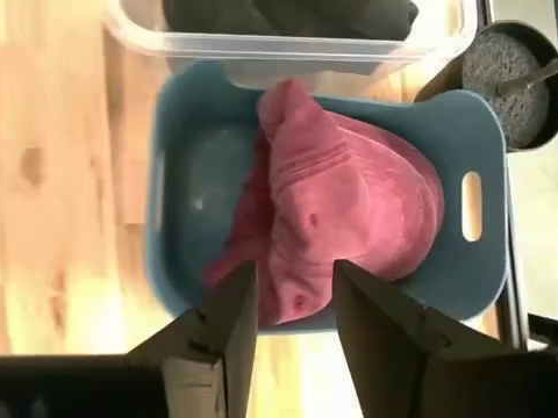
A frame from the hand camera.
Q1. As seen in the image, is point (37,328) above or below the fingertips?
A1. below

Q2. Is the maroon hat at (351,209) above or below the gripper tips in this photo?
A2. above

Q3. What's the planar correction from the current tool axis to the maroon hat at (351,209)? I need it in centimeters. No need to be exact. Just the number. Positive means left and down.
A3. -5, 3

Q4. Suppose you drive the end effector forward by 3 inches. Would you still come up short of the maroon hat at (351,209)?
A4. yes

